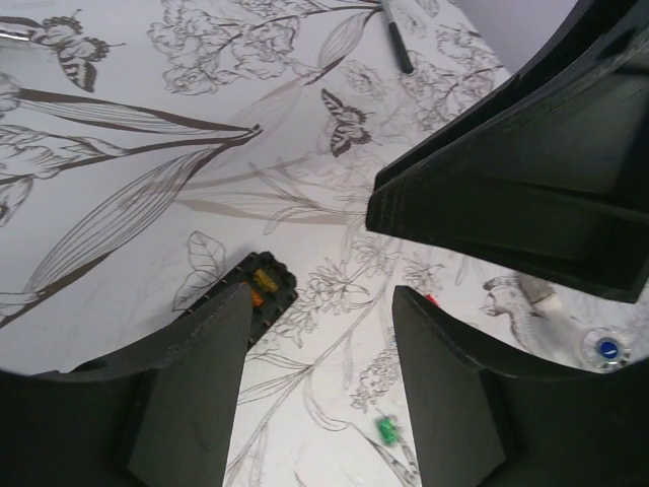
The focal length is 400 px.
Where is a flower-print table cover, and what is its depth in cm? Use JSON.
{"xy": [184, 136], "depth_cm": 34.6}
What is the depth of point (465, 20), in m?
0.640
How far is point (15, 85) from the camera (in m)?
0.306
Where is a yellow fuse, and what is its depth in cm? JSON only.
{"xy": [262, 278], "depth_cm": 28.1}
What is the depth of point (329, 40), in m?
0.480
